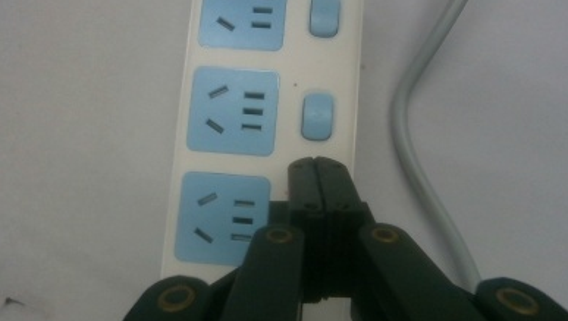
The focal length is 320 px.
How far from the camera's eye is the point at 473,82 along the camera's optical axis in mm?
157

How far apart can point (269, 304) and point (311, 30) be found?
108 millimetres

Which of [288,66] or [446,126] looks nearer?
[288,66]

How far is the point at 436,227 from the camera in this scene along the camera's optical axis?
15.1 cm

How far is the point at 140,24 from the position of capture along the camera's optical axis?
0.160 metres

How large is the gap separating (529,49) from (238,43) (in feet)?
0.475

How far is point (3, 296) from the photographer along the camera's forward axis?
0.149 metres

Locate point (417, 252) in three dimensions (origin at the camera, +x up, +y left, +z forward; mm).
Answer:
(-19, -27, 65)

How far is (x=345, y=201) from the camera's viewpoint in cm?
7.9

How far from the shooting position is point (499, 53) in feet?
0.519

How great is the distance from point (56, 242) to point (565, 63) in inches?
10.38

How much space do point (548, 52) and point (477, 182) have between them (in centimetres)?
7.6

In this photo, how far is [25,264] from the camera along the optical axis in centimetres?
15.0

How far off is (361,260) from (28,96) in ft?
0.578

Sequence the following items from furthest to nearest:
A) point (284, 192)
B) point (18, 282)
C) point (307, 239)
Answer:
point (18, 282) → point (284, 192) → point (307, 239)

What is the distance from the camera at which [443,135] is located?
0.155 m

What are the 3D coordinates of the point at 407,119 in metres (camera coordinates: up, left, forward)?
(0.020, -0.060, 0.155)

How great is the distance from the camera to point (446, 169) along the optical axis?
0.153 meters

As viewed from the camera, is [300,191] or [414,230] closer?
[300,191]

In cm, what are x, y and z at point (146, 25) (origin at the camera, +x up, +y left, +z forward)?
(6.8, 6.9, 16.0)

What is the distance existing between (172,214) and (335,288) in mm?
72

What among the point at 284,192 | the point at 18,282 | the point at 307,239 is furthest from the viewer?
the point at 18,282

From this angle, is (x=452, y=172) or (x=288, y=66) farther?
(x=452, y=172)
